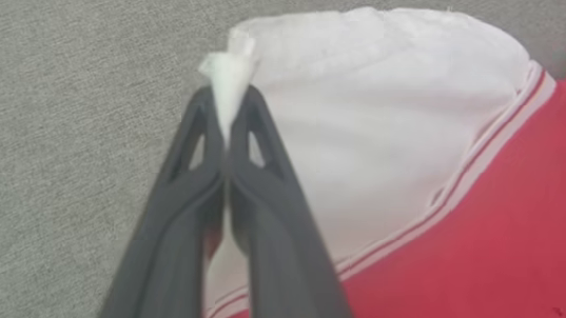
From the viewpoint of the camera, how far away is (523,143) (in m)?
0.251

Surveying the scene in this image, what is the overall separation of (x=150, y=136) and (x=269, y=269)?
7.09 inches

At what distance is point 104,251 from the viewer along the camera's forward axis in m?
0.218

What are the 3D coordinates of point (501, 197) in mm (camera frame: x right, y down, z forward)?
(96, 16, 241)

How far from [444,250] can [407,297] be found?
26 mm

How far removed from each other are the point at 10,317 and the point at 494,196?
20.7 cm

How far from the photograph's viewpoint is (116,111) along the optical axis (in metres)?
0.244

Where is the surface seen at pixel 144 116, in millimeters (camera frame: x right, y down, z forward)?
(-65, -20, 244)

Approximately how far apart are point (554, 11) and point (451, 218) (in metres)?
0.146

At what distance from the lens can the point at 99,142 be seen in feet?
0.778

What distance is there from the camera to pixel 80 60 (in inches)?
10.07

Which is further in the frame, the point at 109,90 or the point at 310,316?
the point at 109,90

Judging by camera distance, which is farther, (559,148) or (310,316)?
(559,148)

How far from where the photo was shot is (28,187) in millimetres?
227

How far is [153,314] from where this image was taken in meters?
0.065

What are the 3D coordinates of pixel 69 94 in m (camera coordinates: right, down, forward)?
(-0.105, -0.031, 0.247)

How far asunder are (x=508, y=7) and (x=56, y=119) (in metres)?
0.248

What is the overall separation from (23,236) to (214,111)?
0.533ft

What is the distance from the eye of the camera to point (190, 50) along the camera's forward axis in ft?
0.857

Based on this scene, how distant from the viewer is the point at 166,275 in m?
0.069
